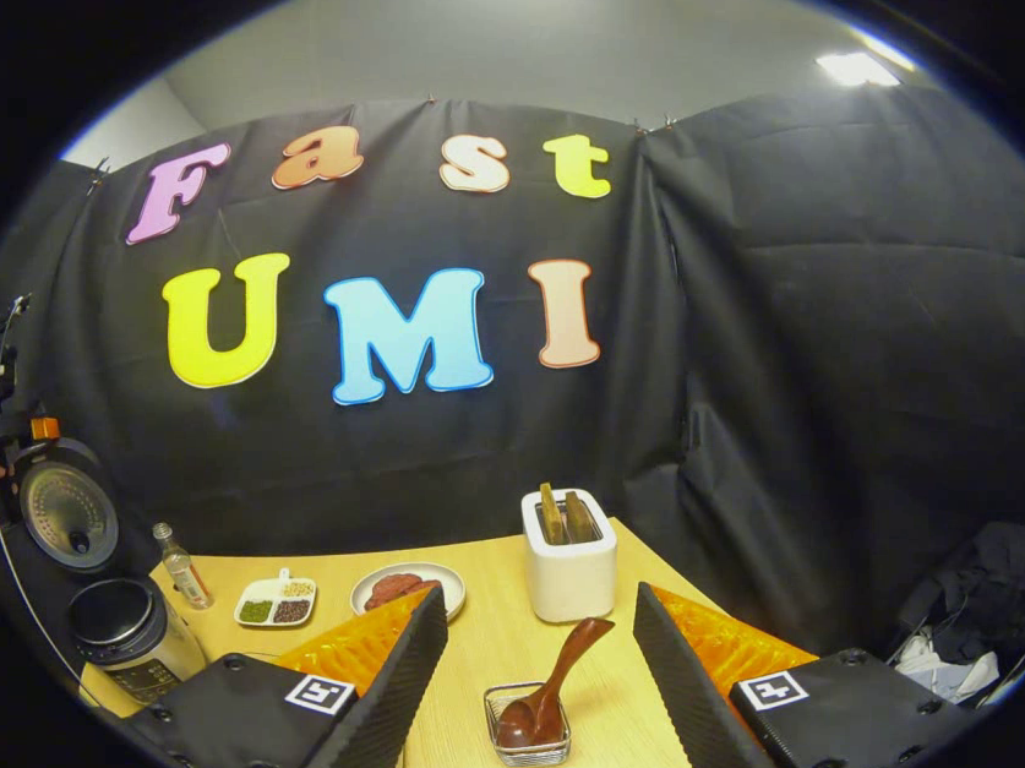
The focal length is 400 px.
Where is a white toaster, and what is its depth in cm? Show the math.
Position in the image: (567, 568)
Opposite edges: (528, 555), (616, 547)
Apparent size = sqrt((616 - 528)^2 + (555 - 547)^2) = 88 px
True size: about 12.1 cm
Depth = focal length * true size / apparent size = 400 * 12.1 / 88 = 55.0 cm
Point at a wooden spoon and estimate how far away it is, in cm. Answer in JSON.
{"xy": [548, 691], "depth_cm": 30.1}
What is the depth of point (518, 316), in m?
0.918
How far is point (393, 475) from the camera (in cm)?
87.1
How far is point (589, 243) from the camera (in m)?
0.950
